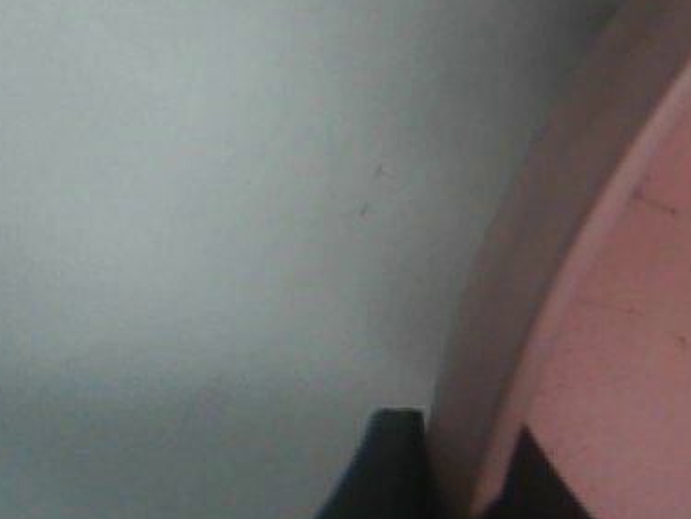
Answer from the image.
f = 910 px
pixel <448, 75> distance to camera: 0.217 m
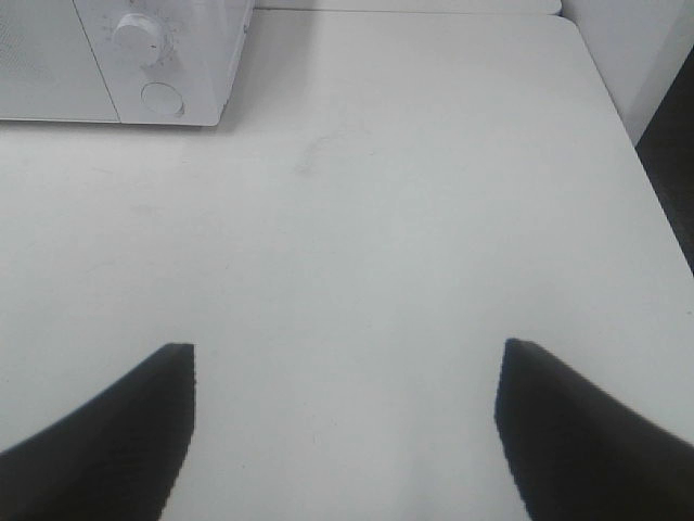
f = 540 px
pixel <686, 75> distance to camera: 0.509 m
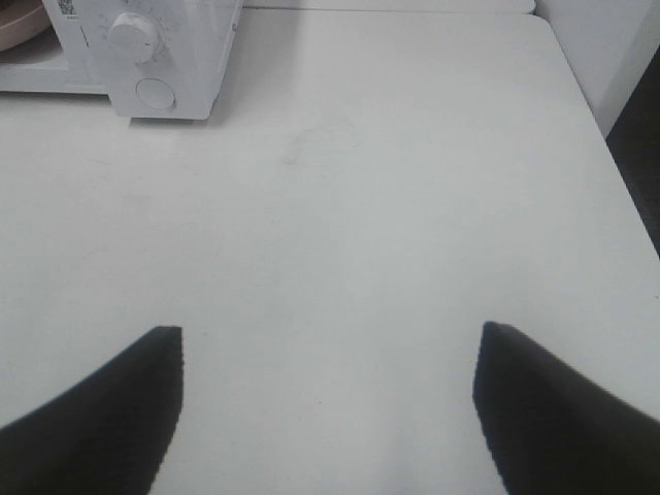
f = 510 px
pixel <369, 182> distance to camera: 0.472 m
